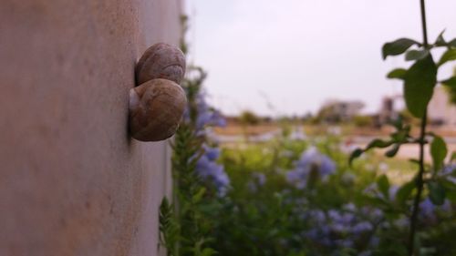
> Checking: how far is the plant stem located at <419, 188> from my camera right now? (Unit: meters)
Around 0.665 m
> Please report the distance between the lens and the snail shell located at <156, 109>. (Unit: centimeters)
Around 40.7 cm
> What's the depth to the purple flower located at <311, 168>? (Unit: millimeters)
Around 1270 mm
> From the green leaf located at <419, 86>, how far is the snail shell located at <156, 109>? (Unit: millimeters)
Around 275 mm
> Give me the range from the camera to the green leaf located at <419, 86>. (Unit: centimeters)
Around 61.2 cm
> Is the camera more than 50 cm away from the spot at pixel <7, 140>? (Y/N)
N
